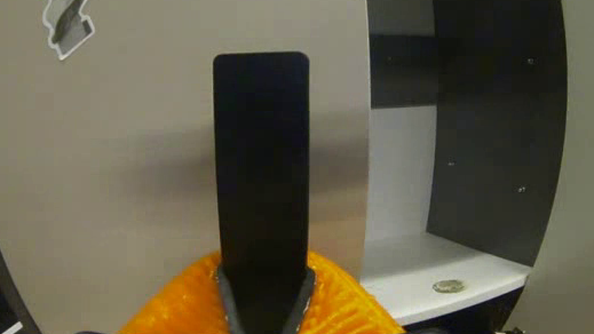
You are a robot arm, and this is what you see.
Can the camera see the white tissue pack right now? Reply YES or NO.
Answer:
NO.
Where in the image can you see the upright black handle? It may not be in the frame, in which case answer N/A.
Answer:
x=260, y=164
